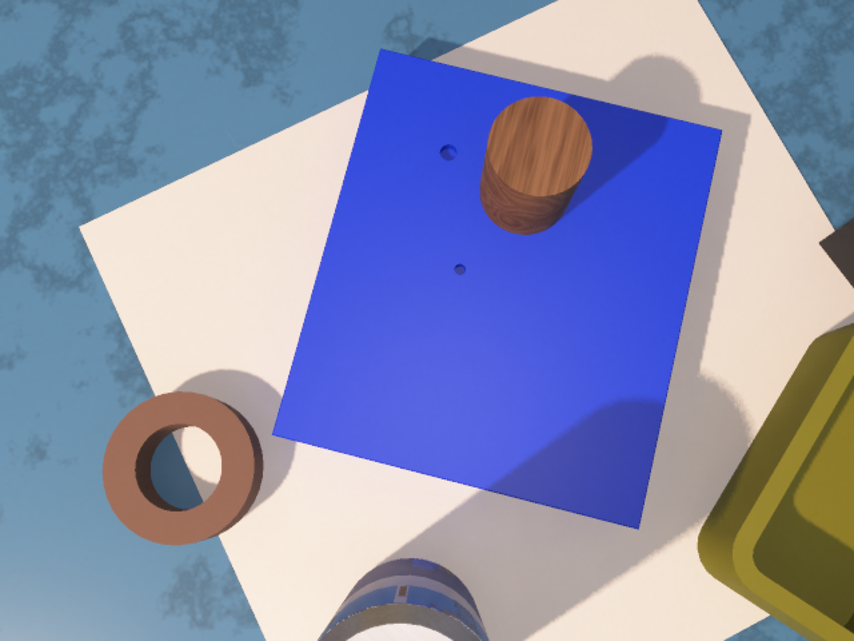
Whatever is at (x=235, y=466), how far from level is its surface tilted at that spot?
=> About 0 deg
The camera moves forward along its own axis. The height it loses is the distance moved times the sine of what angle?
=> About 80 deg
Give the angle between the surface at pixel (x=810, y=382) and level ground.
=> About 90 deg
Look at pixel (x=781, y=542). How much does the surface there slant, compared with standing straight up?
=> About 90 deg
